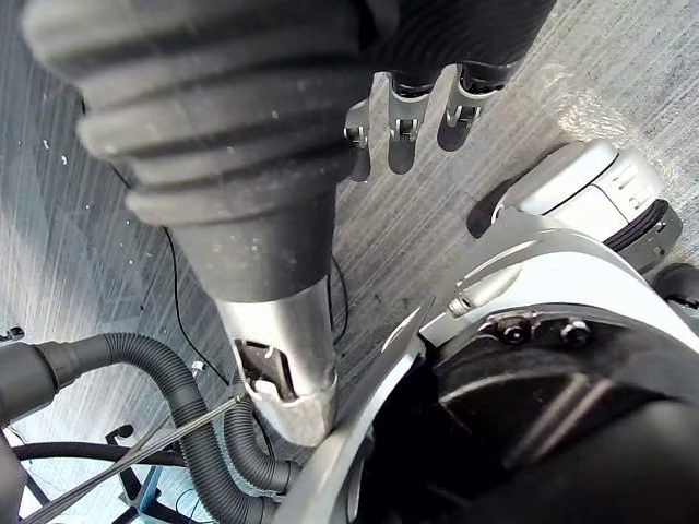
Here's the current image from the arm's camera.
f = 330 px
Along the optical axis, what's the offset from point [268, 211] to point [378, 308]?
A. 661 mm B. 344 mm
A.
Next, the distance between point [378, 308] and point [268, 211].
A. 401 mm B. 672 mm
B.
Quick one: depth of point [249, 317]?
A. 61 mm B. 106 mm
A.
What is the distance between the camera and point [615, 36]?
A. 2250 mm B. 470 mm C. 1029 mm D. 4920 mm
B.
